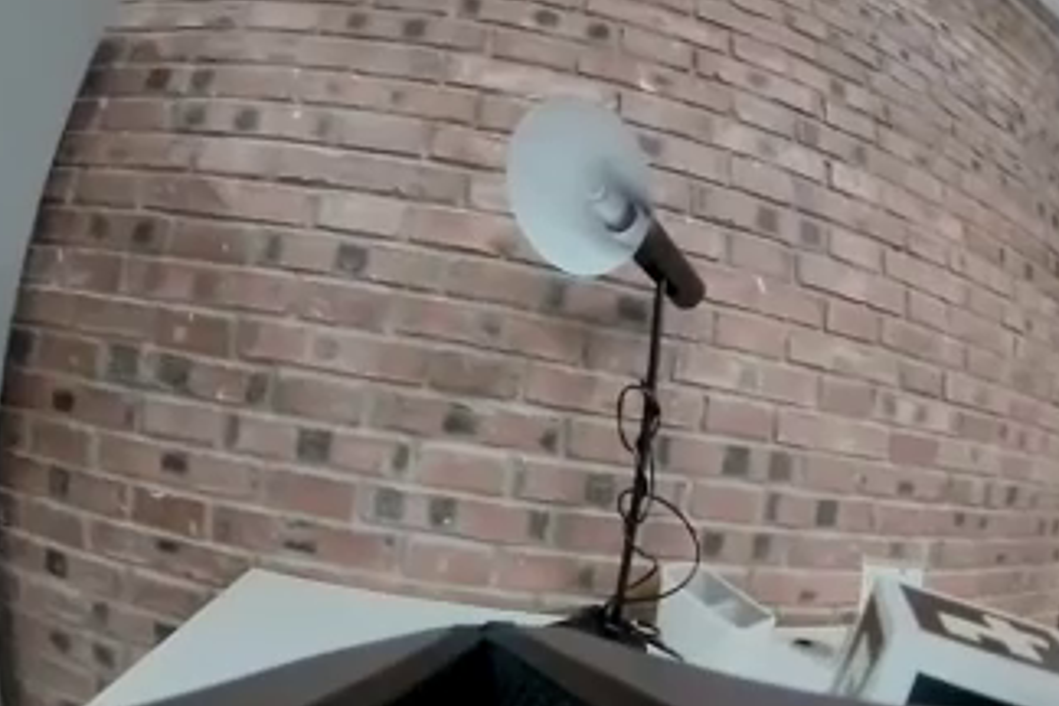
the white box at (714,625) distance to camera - 470 mm
